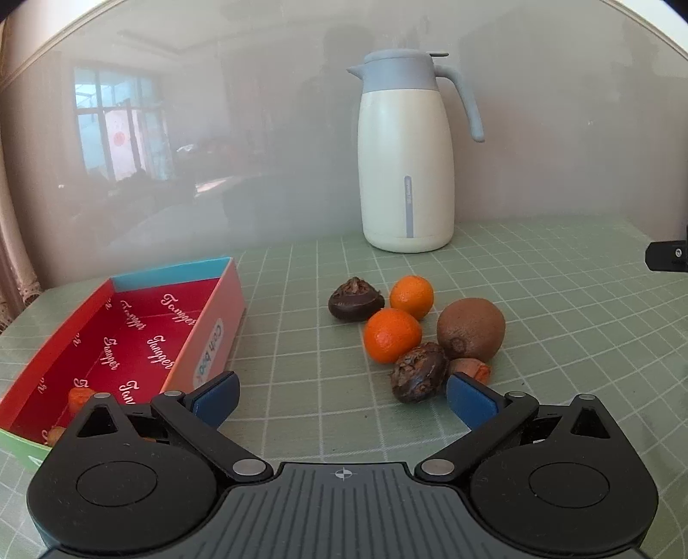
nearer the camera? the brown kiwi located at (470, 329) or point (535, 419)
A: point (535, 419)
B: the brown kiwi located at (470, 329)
A
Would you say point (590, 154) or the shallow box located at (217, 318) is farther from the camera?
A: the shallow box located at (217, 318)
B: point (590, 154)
B
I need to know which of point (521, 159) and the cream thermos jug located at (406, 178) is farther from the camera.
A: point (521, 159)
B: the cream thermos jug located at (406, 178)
A
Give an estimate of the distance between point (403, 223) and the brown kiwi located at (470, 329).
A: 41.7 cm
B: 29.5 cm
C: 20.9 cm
C
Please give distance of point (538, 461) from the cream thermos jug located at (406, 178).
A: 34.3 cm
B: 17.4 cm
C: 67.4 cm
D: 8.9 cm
A
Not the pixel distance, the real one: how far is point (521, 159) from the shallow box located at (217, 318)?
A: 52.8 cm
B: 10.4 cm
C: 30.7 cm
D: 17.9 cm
A
